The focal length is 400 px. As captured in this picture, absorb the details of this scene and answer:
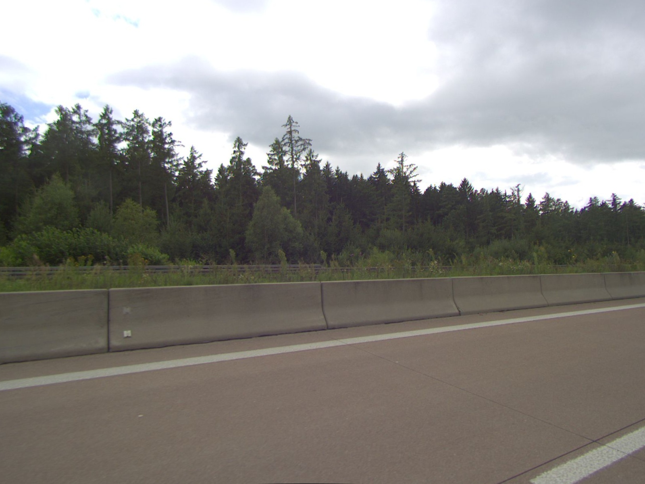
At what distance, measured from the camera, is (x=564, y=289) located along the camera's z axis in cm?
1173

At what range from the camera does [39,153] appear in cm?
7275

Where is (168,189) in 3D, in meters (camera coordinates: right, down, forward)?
(-28.91, -9.48, 73.56)

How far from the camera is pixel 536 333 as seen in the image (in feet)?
23.3

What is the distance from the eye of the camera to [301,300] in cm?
706

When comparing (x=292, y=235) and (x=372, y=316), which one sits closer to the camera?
(x=372, y=316)

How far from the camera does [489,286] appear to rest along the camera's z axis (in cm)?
993

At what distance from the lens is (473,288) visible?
9.56 m

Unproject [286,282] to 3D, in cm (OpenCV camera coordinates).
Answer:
(-65, 69, 696)

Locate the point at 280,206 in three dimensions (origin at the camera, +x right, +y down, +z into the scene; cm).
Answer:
(-480, -390, 4530)

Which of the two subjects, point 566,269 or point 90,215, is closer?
point 566,269

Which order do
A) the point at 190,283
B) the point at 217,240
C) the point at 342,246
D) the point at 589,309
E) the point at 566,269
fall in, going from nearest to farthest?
the point at 190,283 < the point at 589,309 < the point at 566,269 < the point at 217,240 < the point at 342,246

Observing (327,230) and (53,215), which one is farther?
(327,230)

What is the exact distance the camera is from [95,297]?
536 cm

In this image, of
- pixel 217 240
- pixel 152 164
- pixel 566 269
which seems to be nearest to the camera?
pixel 566 269

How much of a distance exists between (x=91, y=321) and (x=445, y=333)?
5.44m

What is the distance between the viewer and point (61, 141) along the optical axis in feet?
211

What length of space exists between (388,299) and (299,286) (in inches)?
82.2

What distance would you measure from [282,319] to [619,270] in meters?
12.7

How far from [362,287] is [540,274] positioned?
6.14m

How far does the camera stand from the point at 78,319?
526cm

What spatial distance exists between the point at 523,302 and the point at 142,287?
9104mm

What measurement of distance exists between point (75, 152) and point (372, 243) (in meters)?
51.5
